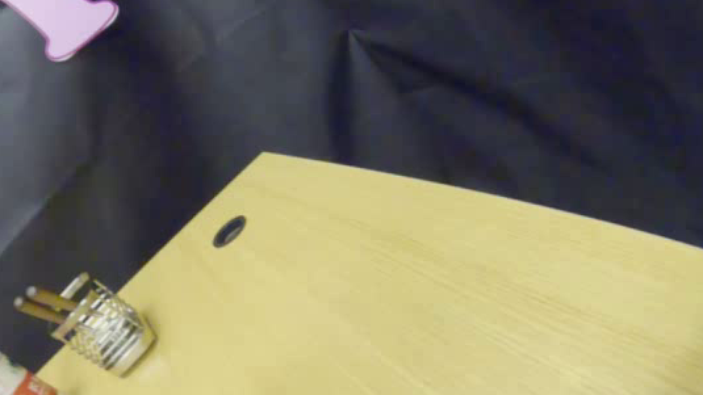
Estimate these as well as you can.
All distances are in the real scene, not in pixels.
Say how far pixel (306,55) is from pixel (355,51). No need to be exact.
11 centimetres.
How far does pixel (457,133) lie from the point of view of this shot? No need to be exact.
94 centimetres.
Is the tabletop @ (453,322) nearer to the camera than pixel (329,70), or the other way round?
The tabletop @ (453,322).
